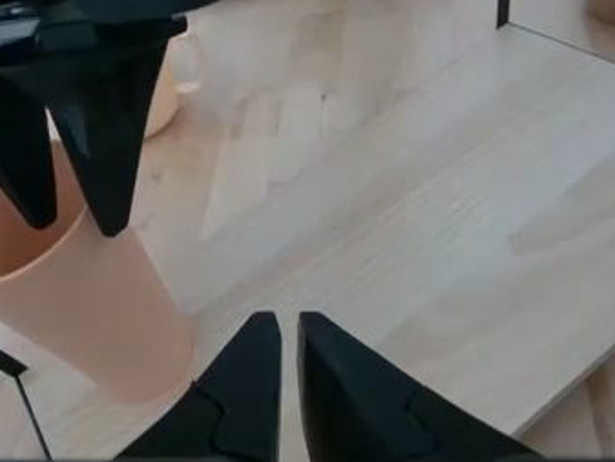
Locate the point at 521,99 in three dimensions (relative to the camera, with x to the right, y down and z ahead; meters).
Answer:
(0.130, -0.081, 0.384)

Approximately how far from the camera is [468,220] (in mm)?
336

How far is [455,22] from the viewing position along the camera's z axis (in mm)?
521

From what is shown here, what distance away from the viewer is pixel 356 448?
0.072m

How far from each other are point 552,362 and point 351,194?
0.145 meters

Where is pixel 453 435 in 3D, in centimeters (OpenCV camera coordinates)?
(1.5, 2.2, 6.4)

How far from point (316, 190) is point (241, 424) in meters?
0.311

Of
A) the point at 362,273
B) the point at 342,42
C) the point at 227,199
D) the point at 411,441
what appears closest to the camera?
the point at 411,441

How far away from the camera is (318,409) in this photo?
89 mm

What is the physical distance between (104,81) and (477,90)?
27.9 cm

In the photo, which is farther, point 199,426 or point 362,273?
point 362,273

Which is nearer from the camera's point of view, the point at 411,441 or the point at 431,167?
the point at 411,441

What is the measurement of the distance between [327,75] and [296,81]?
0.088 feet

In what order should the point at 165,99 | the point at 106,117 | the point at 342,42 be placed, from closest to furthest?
the point at 106,117 < the point at 165,99 < the point at 342,42

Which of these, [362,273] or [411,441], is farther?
[362,273]

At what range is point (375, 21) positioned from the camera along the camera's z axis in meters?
0.549

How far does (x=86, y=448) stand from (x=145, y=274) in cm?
10.5

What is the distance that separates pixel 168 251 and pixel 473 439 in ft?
1.251

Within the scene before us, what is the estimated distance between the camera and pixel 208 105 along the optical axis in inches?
20.69

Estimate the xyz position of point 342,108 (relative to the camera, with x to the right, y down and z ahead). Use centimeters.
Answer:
(2.6, -9.8, 48.3)

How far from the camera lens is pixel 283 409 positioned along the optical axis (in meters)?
0.285

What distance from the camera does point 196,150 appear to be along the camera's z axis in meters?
0.489

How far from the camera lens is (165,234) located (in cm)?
43.7
